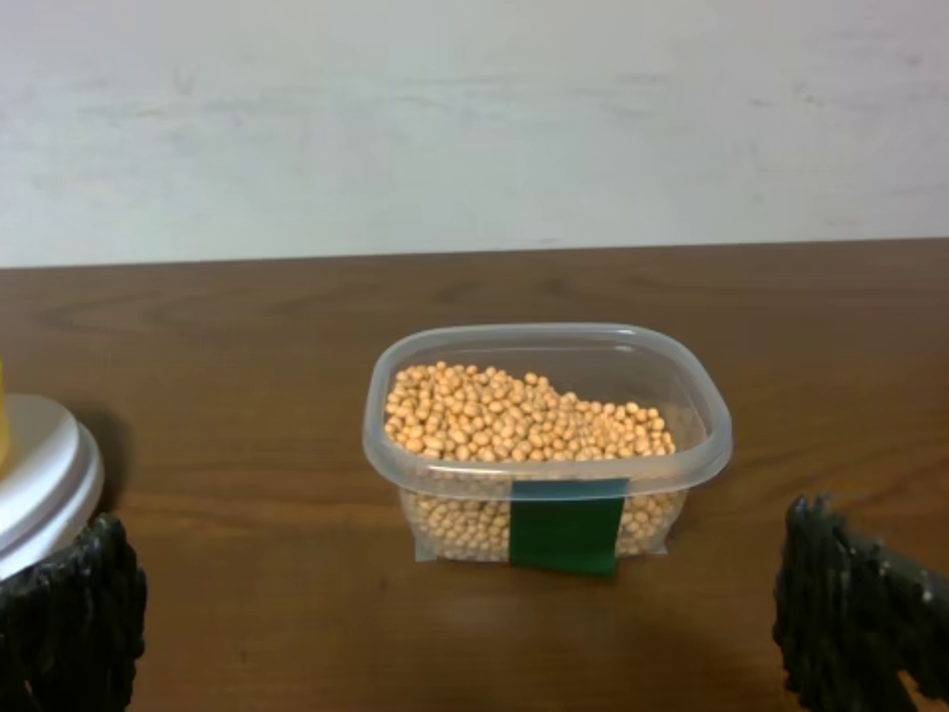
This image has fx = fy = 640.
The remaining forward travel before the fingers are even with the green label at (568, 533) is 5.6 in.
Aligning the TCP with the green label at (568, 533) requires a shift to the right.
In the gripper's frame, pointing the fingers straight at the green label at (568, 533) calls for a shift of 2.0 in to the right and 4.3 in down.
